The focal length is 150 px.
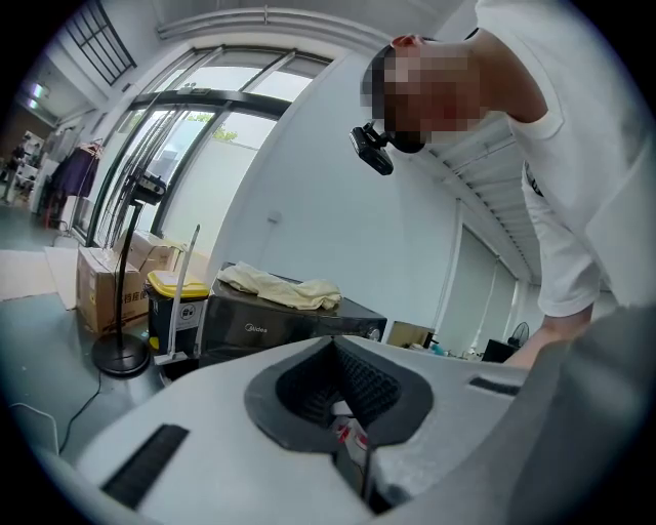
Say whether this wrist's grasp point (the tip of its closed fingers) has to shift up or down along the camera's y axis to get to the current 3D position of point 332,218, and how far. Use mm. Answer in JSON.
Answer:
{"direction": "up", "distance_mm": 407}

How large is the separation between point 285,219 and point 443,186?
197.6 centimetres

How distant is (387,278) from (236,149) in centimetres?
219.6

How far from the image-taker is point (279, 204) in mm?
1187

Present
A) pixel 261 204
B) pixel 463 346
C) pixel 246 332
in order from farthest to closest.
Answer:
pixel 463 346
pixel 261 204
pixel 246 332

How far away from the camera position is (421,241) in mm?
1520

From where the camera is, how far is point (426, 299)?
153.9 centimetres

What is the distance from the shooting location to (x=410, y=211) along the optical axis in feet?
4.863

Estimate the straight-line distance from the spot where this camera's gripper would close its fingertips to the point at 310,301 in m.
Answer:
0.306

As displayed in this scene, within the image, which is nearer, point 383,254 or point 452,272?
point 383,254

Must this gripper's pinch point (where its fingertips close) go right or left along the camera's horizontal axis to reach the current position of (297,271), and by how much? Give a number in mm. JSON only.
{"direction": "left", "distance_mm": 273}

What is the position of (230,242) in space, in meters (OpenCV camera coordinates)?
(-0.802, -0.143, 1.100)

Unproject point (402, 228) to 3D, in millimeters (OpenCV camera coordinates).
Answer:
(718, -325, 1454)

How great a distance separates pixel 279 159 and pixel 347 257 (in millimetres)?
1064

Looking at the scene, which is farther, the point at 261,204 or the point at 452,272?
the point at 452,272

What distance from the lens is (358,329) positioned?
0.458 m

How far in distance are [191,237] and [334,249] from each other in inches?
60.33

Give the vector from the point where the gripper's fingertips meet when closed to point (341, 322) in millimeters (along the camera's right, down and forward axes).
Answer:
(23, 121, 305)

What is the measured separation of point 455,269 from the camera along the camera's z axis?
1625 mm

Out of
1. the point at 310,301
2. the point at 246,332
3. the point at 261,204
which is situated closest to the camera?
the point at 246,332

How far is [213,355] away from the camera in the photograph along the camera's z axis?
245 mm

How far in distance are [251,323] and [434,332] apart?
75.42 inches

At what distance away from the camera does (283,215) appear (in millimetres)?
1196

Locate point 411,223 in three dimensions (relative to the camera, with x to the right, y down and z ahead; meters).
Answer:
(0.843, -0.391, 1.485)

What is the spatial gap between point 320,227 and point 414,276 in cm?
108.4

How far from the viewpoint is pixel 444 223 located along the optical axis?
1.623 meters
